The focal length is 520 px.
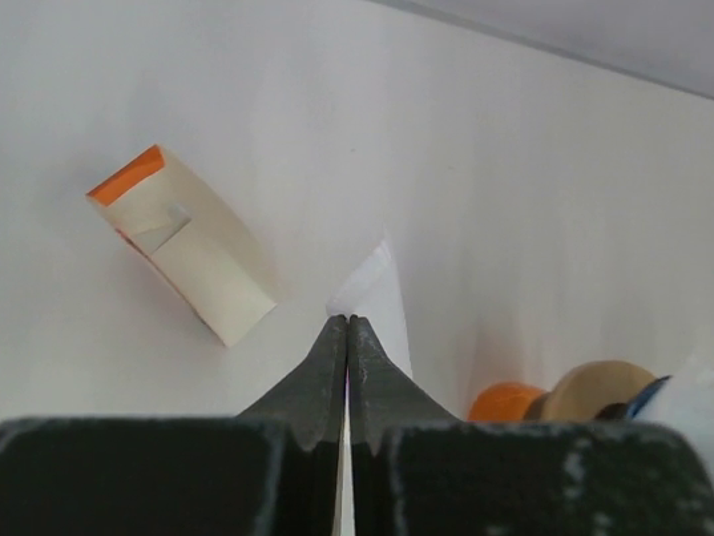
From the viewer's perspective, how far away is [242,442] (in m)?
0.035

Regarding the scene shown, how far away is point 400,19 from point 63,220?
398mm

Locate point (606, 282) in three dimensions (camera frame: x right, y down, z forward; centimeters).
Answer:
(26.6, 1.5, 55.4)

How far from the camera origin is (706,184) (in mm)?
634

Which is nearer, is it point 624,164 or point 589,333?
point 589,333

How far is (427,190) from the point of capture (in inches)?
20.50

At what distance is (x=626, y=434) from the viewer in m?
0.035

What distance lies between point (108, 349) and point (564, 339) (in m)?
0.418

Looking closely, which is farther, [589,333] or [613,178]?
[613,178]

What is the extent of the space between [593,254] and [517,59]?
0.240 m

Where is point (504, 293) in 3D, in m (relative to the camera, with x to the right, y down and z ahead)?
(0.145, 0.024, 0.515)

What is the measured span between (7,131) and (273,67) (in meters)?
0.238

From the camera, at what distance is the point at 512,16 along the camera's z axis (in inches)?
23.26

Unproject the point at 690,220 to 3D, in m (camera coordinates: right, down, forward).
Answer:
(0.394, -0.057, 0.611)

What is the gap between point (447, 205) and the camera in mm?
522

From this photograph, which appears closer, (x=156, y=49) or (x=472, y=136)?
(x=156, y=49)

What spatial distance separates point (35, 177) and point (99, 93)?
3.65 inches

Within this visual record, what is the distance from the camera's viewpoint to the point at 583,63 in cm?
62.7

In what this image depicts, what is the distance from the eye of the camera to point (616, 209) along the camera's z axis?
583mm

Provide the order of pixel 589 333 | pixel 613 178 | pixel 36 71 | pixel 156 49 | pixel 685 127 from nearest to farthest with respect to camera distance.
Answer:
pixel 36 71
pixel 156 49
pixel 589 333
pixel 613 178
pixel 685 127

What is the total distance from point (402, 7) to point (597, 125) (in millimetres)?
265

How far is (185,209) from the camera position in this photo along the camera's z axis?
0.444m

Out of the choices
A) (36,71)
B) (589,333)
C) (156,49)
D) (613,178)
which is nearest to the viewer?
(36,71)
